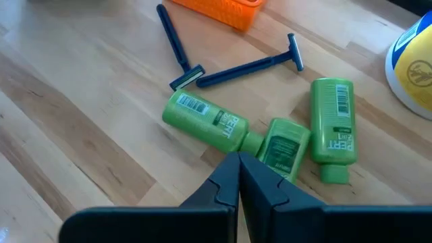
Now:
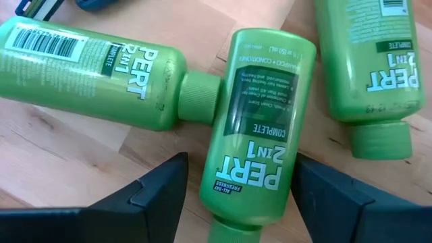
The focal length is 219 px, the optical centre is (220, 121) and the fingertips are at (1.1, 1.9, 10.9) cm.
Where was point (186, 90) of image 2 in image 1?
[248, 140]
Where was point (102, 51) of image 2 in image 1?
[215, 113]
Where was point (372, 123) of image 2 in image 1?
[330, 164]
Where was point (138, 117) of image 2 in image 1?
[221, 145]
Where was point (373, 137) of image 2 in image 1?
[330, 171]
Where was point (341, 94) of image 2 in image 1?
[317, 149]
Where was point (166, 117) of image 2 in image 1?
[235, 148]
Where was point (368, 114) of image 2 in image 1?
[327, 159]
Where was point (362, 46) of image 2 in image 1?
[327, 127]
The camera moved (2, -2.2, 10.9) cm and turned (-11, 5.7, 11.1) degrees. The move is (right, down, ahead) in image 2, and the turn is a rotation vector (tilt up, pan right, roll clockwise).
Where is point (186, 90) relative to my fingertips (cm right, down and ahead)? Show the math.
Same point in image 1: (248, 140)
Lens distortion: small
Without the rotation = (248, 140) rotated by (11, -5.7, -11.1) degrees = (225, 94)
Disparity in x = 225 - 186 = 39 px
Pixels from centre = 225 - 220 = 5 px
Depth = (focal length * move right - pixels from centre * move ahead) / disparity = (219 * 2 - 5 * 10.9) / 39 = (438 - 54.5) / 39 = 383.5 / 39 = 9.8 cm
Right of the camera = (x - centre x) * depth / focal length = (186 - 220) * 9.8 / 219 = -1.5 cm
Down from the camera = (y - centre y) * depth / focal length = (90 - 121) * 9.8 / 219 = -1.4 cm
Offset = (right, down, depth) - fingertips = (-1.5, -1.4, 9.8) - (1.1, 1.9, 10.9) = (-2.6, -3.3, -1.1) cm
Would the fingertips close on that exact spot? no
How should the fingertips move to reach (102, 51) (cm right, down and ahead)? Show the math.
Same point in image 1: (215, 113)
Lens distortion: small
Without the rotation = (215, 113) rotated by (11, -5.7, -11.1) degrees = (187, 73)
Disparity in x = 187 - 102 = 85 px
Pixels from centre = 187 - 220 = -33 px
Depth = (focal length * move right - pixels from centre * move ahead) / disparity = (219 * 2 - (-33) * 10.9) / 85 = (438 - (-359.7)) / 85 = 797.7 / 85 = 9.4 cm
Right of the camera = (x - centre x) * depth / focal length = (102 - 220) * 9.4 / 219 = -5.1 cm
Down from the camera = (y - centre y) * depth / focal length = (51 - 121) * 9.4 / 219 = -3.0 cm
Offset = (right, down, depth) - fingertips = (-5.1, -3.0, 9.4) - (1.1, 1.9, 10.9) = (-6.2, -4.9, -1.5) cm
Would the fingertips close on that exact spot? no
